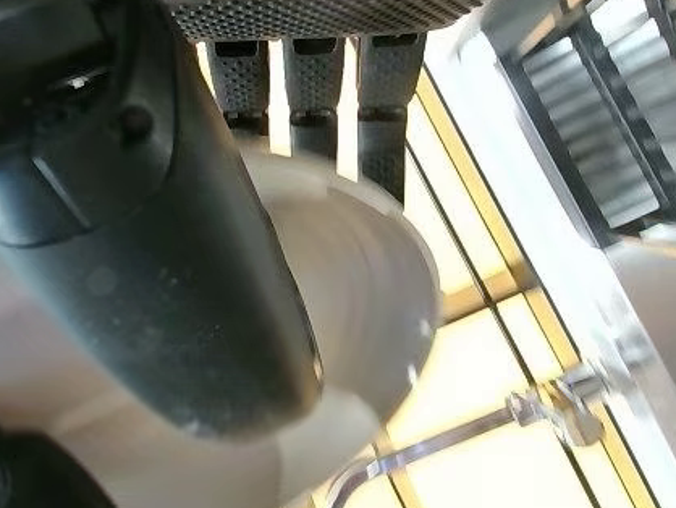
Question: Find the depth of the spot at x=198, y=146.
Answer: 5.8 centimetres.

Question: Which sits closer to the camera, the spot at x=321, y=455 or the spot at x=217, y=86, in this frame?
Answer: The spot at x=217, y=86.

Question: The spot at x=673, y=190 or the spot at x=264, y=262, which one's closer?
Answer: The spot at x=264, y=262.

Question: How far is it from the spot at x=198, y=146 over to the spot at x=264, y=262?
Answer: 2.3 centimetres.

